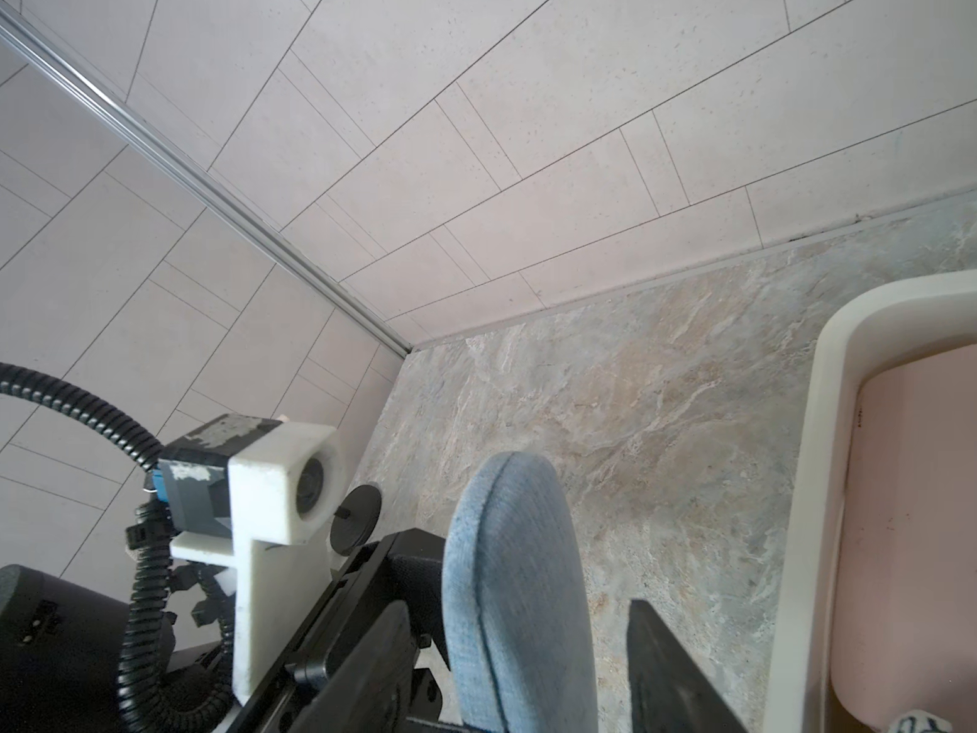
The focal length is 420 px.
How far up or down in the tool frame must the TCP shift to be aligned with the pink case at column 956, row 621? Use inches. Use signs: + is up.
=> -2.4
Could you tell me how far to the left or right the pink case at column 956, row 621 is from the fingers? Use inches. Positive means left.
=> -6.6
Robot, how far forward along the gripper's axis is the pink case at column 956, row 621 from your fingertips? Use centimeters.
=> 4.4
